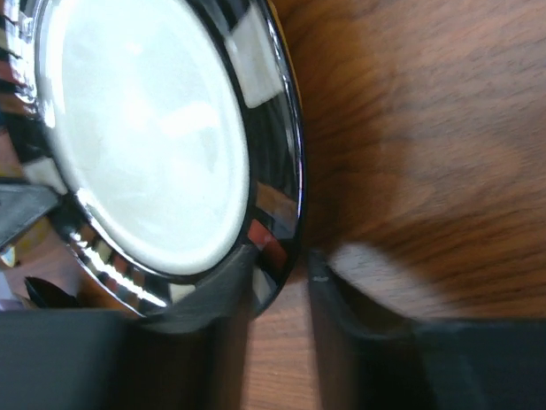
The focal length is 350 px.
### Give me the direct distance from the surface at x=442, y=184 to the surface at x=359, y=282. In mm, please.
approximately 59 mm

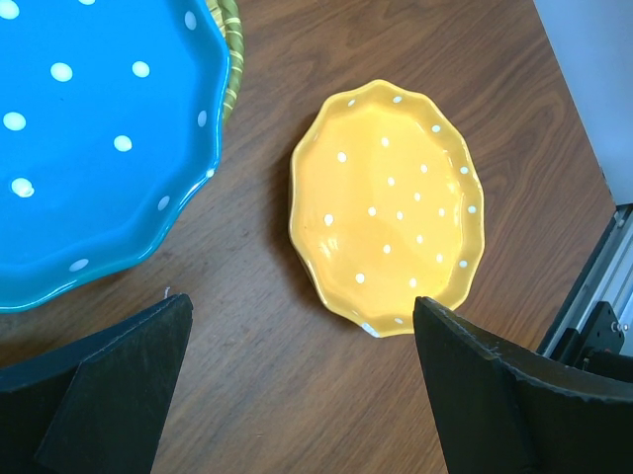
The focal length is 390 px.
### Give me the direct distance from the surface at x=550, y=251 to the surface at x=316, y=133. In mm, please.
approximately 335 mm

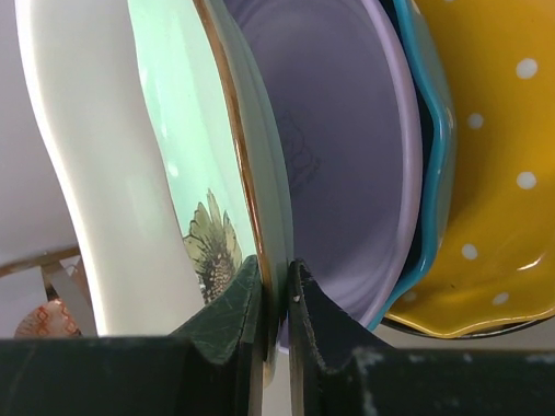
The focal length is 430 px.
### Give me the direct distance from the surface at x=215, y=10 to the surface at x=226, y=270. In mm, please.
approximately 111 mm

